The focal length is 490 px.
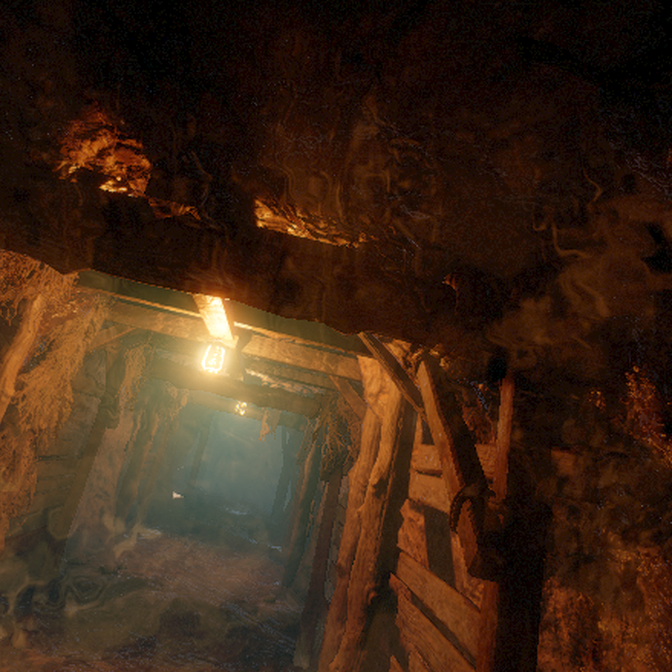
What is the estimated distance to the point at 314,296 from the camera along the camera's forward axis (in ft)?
7.91

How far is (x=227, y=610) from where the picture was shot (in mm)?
9044

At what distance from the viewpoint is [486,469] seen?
3.51 m

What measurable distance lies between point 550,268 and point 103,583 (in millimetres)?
9523

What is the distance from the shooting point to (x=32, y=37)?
6.74ft

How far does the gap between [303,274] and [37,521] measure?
27.2ft

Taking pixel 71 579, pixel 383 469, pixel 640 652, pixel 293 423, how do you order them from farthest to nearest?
pixel 293 423 > pixel 71 579 > pixel 383 469 > pixel 640 652

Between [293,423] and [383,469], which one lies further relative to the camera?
[293,423]

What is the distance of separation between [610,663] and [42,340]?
6197 mm

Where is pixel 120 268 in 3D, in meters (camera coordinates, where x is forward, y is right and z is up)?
(2.41, -1.11, 0.35)

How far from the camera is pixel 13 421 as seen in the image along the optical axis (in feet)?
18.5

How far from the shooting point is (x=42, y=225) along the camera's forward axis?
7.47 feet

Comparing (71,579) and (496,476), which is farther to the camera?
(71,579)

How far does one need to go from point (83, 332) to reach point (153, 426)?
6290 mm

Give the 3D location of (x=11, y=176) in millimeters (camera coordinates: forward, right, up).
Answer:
(2936, -2125, 1043)

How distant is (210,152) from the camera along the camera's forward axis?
265 cm

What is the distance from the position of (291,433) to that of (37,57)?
21302mm

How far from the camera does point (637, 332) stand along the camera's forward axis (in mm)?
2644

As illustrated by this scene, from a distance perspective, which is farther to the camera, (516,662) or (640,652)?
(640,652)

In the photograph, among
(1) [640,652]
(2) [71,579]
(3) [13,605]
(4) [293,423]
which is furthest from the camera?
(4) [293,423]

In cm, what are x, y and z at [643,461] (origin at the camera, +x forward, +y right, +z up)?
(268, 152, -60)

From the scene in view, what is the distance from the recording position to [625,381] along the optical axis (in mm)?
2771

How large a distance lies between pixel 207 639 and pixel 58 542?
2.80m
